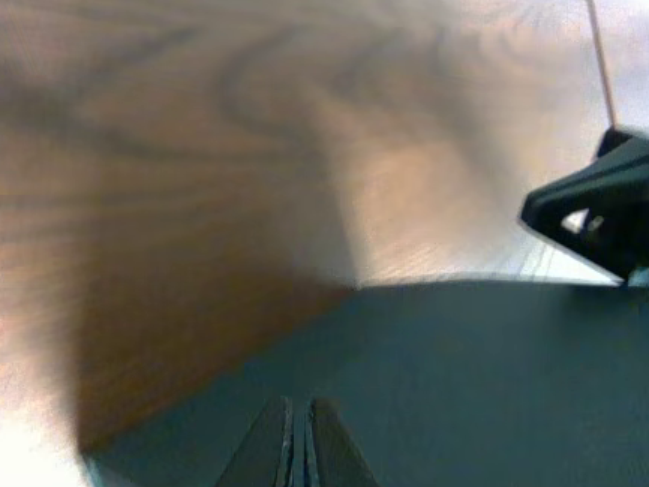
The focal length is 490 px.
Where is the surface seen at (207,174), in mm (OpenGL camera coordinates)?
(-63, 37, -259)

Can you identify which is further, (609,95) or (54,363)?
(609,95)

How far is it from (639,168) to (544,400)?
0.113m

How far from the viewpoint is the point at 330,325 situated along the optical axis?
0.287 m

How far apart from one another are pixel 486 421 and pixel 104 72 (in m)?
0.221

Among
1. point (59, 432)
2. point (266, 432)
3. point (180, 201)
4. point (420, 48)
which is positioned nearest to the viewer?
point (266, 432)

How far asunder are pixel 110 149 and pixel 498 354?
0.651 ft

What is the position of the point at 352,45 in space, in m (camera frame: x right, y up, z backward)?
(0.020, 0.145, -0.360)

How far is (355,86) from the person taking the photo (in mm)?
358

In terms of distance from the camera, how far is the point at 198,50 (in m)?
0.263

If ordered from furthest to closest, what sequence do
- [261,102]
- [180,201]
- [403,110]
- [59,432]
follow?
[403,110] → [261,102] → [180,201] → [59,432]

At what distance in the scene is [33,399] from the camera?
0.189 m

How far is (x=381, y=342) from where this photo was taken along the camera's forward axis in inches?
10.02

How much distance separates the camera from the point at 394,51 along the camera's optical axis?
1.307 ft

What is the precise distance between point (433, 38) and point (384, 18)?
0.244ft

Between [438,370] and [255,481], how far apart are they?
0.166 metres

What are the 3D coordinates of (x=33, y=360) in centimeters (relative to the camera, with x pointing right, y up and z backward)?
(-11.9, -4.8, -19.0)

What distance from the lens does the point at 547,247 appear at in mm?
596

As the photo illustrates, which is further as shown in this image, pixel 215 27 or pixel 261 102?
pixel 261 102

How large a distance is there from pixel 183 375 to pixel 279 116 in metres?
0.163

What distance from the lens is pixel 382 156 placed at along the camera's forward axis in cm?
37.5

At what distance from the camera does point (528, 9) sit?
0.619 meters

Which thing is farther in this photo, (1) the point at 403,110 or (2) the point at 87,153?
(1) the point at 403,110
